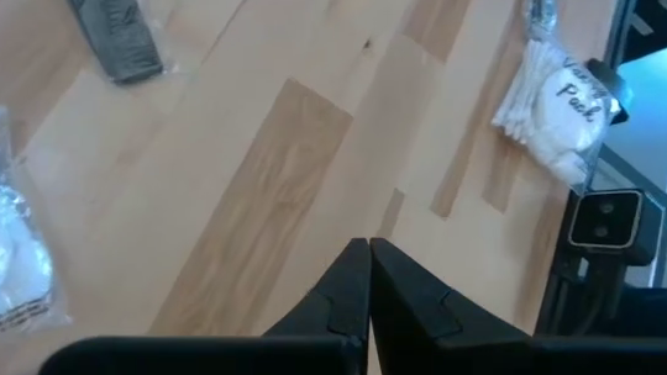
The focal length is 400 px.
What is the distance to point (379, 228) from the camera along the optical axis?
243 millimetres

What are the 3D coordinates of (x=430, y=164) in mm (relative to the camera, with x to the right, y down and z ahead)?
(64, -15, 263)

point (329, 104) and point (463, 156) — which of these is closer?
point (329, 104)

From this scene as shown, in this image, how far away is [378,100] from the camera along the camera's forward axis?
0.254 meters

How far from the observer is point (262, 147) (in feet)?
0.727

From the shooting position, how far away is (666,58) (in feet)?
6.412

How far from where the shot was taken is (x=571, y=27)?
33.9 cm

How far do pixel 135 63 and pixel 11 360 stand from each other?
0.474 feet

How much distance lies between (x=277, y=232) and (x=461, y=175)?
133mm

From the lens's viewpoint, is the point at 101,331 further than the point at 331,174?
No

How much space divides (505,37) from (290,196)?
0.215 meters

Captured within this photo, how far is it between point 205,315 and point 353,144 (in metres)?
0.125

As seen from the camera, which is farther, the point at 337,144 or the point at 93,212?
the point at 337,144

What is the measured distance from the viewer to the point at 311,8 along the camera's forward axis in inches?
9.66

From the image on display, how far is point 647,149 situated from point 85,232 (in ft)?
7.323

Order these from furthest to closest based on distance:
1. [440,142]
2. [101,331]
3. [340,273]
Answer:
[440,142] → [101,331] → [340,273]

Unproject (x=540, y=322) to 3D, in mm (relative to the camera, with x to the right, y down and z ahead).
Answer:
(147, 96, 280)

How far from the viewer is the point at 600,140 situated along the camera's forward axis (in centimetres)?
28.8

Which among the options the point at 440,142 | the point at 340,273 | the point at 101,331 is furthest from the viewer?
the point at 440,142

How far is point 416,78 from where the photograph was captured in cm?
26.9

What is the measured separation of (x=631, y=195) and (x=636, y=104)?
1991 mm

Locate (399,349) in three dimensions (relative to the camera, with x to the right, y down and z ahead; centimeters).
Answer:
(1.2, 3.0, 7.4)

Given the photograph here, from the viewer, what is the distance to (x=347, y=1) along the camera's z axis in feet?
0.840
